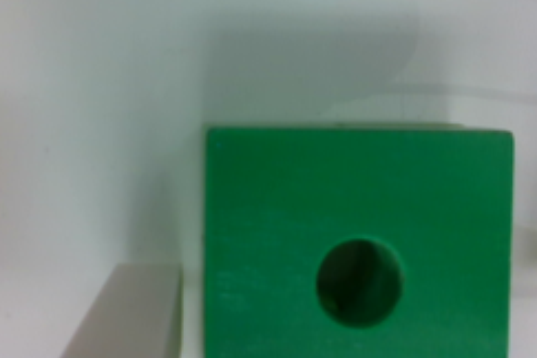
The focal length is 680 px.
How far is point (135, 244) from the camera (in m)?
0.138
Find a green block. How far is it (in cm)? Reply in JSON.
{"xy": [359, 255], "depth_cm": 13.1}
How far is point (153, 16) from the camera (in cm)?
13.8
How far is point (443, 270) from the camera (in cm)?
11.3
